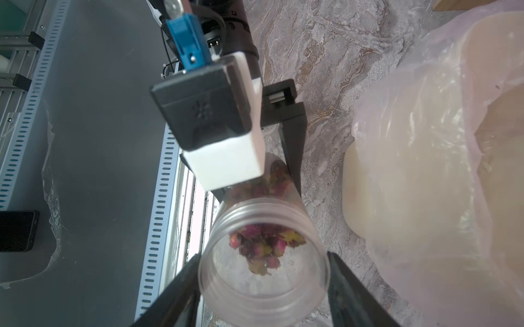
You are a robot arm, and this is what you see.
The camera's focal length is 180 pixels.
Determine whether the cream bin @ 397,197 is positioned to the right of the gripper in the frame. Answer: Yes.
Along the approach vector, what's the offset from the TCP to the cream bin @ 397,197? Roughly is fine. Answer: About 67 mm.
